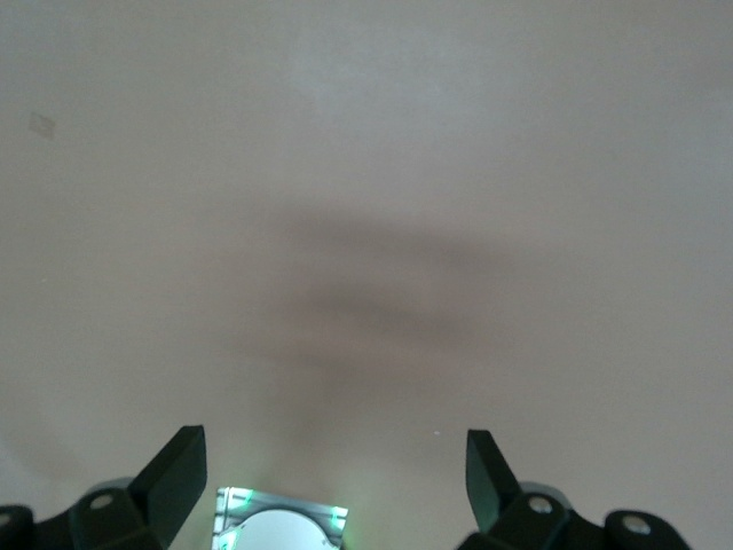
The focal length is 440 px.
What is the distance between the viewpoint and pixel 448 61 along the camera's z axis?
476 mm

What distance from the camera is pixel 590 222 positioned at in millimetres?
522

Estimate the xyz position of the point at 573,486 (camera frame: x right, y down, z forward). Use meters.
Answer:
(0.294, 0.302, 0.634)

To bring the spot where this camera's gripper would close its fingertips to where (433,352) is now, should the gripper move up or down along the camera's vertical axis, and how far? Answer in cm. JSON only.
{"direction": "down", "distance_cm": 3.9}

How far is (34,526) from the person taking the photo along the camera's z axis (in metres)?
0.104

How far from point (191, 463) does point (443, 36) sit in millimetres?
476

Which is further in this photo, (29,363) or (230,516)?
(230,516)

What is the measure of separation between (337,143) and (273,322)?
239mm

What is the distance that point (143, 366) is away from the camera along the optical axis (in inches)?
23.72

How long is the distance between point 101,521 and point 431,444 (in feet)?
1.866

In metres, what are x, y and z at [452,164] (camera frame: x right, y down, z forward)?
(0.096, -0.129, 0.508)

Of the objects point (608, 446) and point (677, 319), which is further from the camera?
point (608, 446)

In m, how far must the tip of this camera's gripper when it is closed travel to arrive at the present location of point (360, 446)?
0.498

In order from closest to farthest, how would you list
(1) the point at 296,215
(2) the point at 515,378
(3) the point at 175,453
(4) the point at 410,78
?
(3) the point at 175,453 → (4) the point at 410,78 → (1) the point at 296,215 → (2) the point at 515,378

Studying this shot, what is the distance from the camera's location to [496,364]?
0.582m

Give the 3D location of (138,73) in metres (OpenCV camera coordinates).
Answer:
(-0.259, -0.227, 0.492)

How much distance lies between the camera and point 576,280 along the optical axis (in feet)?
1.782

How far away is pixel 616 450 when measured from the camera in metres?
0.614

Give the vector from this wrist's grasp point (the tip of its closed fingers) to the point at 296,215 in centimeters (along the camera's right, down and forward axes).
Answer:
(-7.7, -13.3, 36.9)

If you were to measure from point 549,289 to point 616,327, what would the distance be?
10.4cm

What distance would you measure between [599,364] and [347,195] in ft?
1.287

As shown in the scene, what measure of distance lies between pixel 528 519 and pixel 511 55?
1.599 ft

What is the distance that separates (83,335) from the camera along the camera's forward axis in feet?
1.943

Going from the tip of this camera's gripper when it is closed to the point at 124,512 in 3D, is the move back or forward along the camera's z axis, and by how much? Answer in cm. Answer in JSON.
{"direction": "back", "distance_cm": 6.2}

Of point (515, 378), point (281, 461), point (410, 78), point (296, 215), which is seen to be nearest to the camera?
point (410, 78)

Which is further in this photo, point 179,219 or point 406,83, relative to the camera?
point 179,219

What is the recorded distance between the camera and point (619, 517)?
0.097 m
